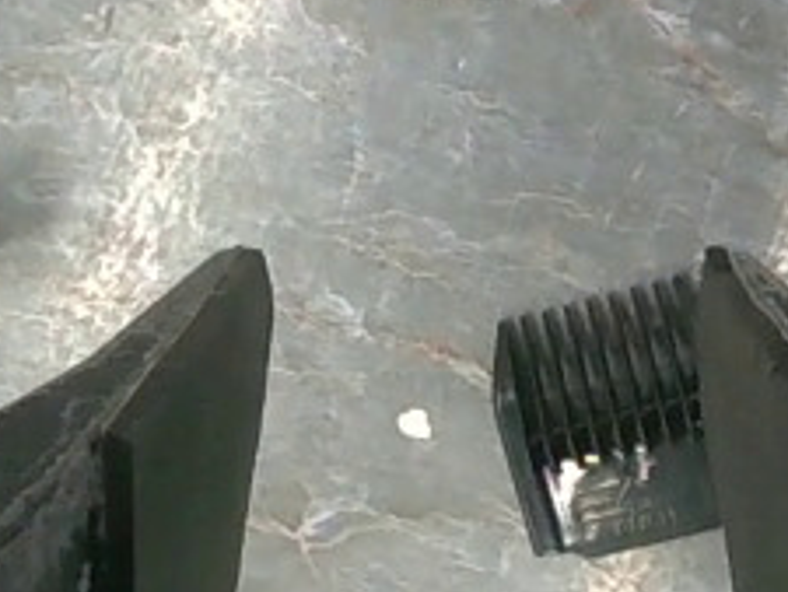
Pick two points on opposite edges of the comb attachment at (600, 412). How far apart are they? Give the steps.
True size ≈ 5.2 cm
Edges: (590, 296), (613, 551)
Size in pixels = √((613 − 590)² + (551 − 296)²) = 256 px
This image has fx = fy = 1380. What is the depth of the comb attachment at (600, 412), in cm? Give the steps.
Depth = focal length × true size / size in pixels = 1380 × 5.2 / 256 = 28.0 cm
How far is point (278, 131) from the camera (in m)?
0.295
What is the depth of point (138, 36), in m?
0.297
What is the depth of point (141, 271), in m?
0.300
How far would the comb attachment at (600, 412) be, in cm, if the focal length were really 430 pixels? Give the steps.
Depth = focal length × true size / size in pixels = 430 × 5.2 / 256 = 8.7 cm
